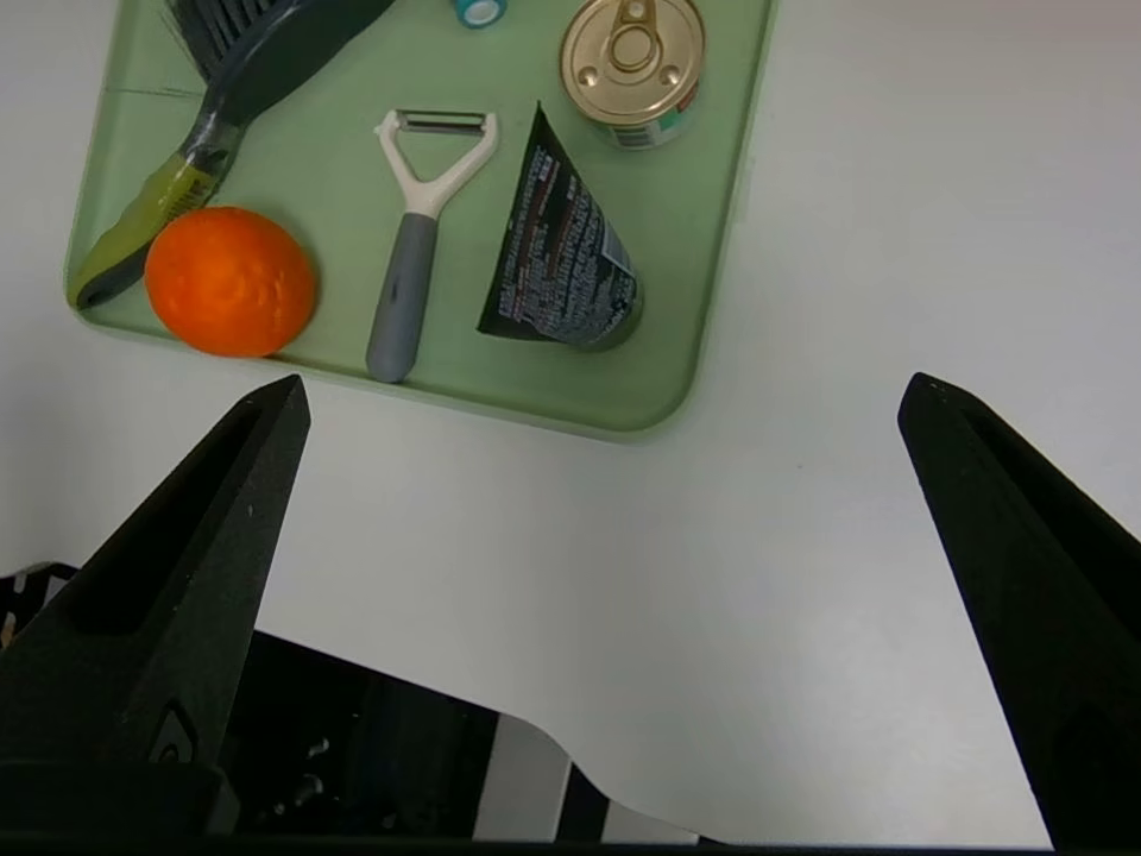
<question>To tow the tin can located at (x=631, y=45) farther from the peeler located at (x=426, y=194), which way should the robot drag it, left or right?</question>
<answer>right</answer>
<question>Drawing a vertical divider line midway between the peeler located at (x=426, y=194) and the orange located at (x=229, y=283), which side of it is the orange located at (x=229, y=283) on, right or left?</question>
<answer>left</answer>
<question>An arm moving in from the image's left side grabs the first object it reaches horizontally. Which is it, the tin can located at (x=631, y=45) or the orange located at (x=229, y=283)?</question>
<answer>the orange</answer>
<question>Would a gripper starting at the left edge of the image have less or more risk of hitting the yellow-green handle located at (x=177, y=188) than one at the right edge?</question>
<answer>more</answer>
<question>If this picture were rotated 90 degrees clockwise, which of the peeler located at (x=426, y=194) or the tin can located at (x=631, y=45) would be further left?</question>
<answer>the peeler</answer>
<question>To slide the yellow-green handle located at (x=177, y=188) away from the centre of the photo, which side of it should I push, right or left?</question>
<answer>right</answer>
